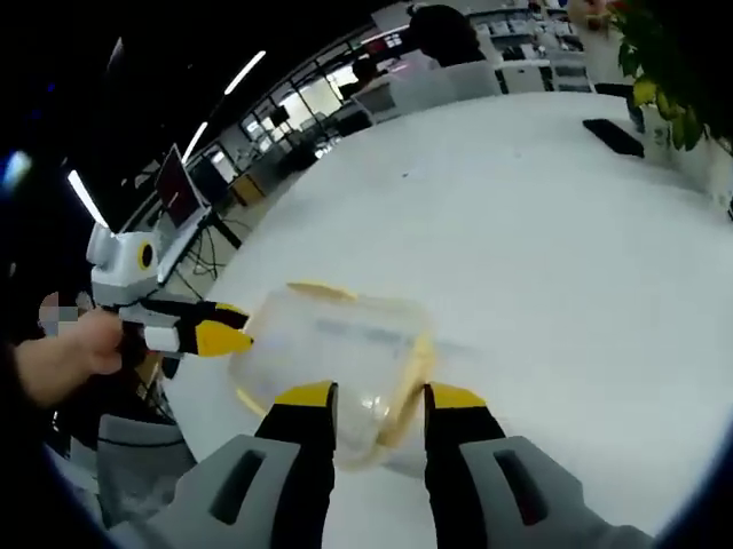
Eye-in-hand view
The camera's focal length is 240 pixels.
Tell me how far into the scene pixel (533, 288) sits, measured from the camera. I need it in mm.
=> 181 millimetres or so.
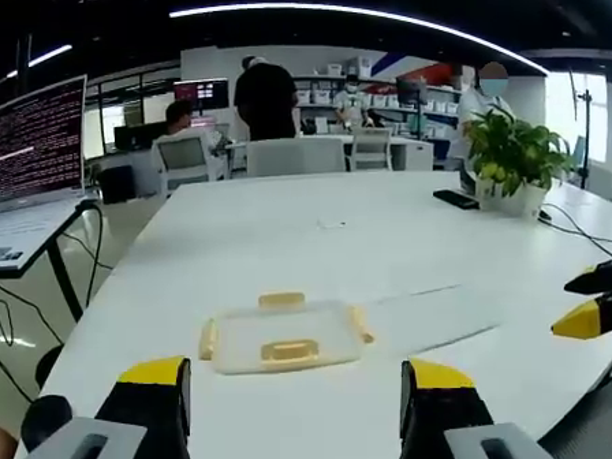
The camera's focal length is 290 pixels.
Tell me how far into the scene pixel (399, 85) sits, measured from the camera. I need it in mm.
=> 3995 millimetres or so.
